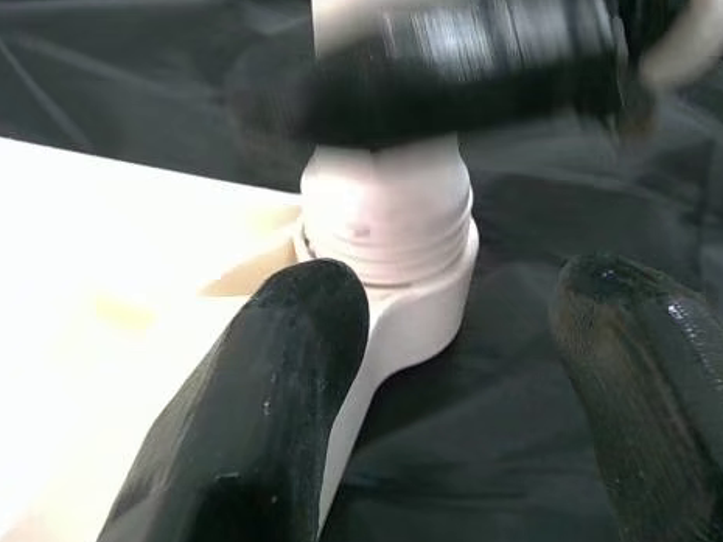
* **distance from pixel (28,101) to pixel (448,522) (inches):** 11.4
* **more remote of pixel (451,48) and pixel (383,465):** pixel (383,465)
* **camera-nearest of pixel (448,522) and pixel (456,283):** pixel (448,522)
